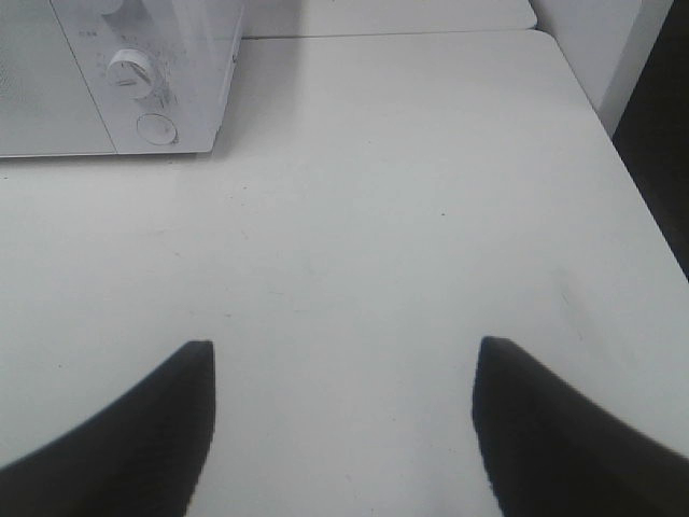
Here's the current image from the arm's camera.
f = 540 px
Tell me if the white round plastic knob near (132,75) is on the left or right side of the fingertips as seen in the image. left
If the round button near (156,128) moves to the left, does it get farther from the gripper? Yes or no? Yes
